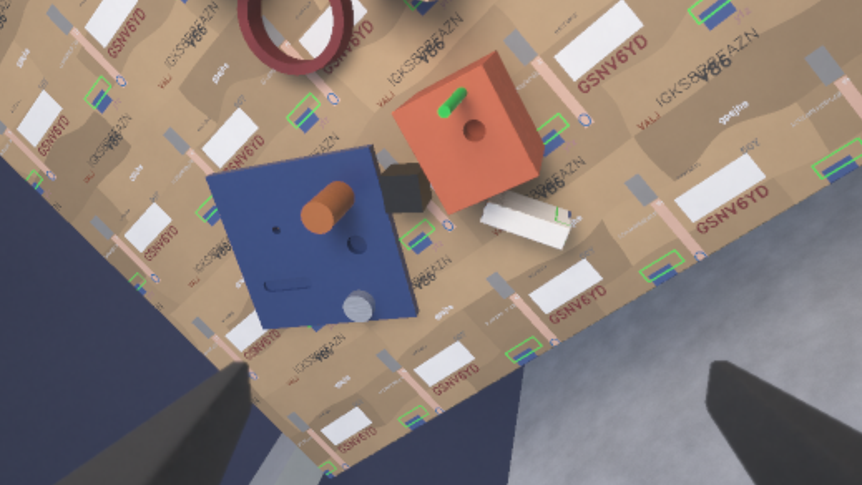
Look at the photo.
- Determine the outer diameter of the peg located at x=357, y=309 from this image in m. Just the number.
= 0.030
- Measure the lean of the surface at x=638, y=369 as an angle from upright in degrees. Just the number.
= 0
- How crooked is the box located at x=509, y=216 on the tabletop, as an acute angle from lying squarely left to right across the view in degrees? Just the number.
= 15
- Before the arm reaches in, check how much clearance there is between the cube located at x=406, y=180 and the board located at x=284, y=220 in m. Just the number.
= 0.008
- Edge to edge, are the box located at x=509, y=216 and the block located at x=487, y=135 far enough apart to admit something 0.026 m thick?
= no
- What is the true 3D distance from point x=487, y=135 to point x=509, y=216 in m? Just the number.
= 0.089
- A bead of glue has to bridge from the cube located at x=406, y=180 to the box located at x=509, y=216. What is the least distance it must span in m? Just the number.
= 0.050
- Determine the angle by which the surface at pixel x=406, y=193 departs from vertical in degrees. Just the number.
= 90
